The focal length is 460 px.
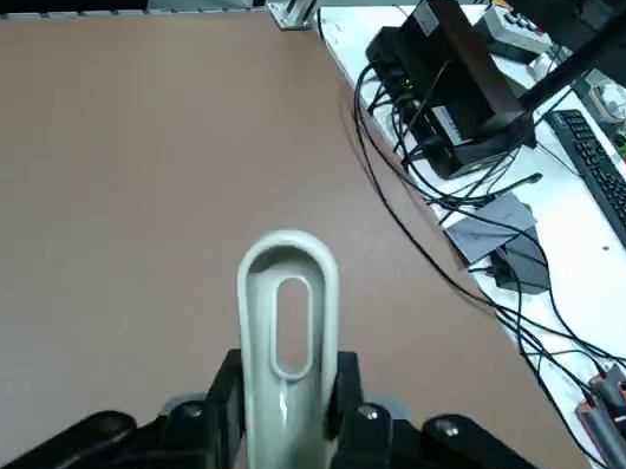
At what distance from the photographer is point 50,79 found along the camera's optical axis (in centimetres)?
48.8

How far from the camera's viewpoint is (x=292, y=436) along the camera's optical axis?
149 mm

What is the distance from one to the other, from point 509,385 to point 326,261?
57.3cm

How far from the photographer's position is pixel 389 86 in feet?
2.40

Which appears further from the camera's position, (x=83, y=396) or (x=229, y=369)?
(x=83, y=396)

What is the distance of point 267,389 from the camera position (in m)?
0.15

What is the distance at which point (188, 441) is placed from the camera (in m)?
0.10

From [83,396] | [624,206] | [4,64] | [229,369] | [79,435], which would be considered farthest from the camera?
[624,206]

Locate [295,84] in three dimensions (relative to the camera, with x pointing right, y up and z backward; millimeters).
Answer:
(-25, 217, -660)

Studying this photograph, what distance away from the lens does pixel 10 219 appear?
41.3cm

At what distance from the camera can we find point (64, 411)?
372 millimetres

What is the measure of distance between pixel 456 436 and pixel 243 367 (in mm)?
65

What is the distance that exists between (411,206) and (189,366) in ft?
1.26

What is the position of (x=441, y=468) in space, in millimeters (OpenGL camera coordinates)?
(27, -50, -97)

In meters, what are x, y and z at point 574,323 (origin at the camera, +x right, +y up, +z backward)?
(0.423, -0.143, -0.732)

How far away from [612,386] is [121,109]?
766mm

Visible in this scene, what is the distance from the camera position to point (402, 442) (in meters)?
0.10

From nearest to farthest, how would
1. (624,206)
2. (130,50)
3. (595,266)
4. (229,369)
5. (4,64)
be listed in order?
(229,369) → (4,64) → (130,50) → (595,266) → (624,206)

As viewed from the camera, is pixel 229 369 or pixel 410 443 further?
pixel 229 369

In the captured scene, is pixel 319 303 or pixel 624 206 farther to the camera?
pixel 624 206

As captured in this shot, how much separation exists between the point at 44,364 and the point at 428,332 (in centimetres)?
42.1

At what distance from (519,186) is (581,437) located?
0.42 meters

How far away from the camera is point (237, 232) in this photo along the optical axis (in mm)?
516
